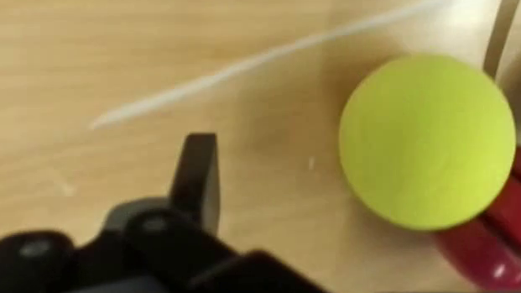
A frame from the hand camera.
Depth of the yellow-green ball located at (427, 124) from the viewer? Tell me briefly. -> Estimated at 7.5 inches.
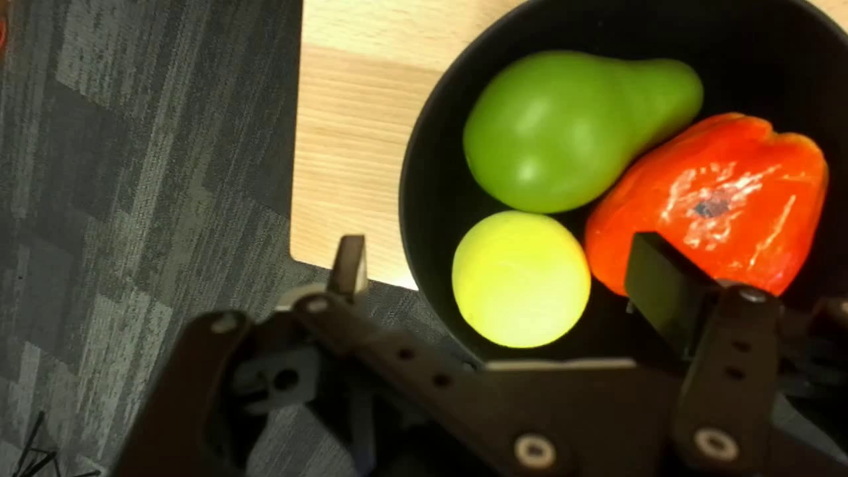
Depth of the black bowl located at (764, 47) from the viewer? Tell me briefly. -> Estimated at 6.7 inches.
